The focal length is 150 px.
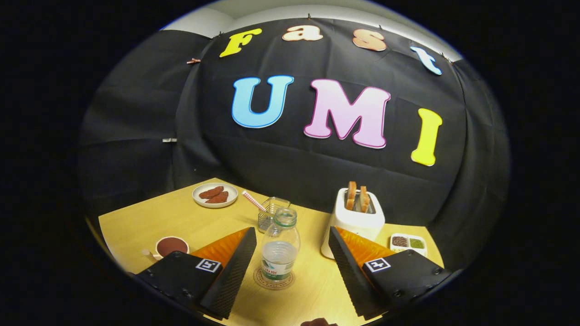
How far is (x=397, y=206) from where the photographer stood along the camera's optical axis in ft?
1.68

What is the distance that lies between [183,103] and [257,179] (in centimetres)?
88.7

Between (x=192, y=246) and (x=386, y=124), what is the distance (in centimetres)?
80.4

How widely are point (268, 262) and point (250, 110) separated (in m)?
0.70

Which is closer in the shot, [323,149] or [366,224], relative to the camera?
[366,224]

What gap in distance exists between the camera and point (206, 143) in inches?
33.54

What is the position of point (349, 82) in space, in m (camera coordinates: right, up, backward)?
(0.245, 0.387, -0.504)

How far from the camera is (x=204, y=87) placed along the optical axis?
77.5cm

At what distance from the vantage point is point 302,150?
0.62 meters

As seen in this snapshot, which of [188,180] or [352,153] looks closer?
[352,153]

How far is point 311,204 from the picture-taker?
2.114 ft

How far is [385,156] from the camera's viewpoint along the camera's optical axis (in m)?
0.51

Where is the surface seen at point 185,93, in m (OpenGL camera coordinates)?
(-0.789, 0.607, -0.805)

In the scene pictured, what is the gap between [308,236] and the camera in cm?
39.6

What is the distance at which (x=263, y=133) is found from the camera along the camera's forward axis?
66.7 centimetres

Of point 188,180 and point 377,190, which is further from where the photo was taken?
point 188,180

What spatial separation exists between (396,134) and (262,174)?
24.75 inches

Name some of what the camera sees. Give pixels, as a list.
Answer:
- round coaster (282, 286)
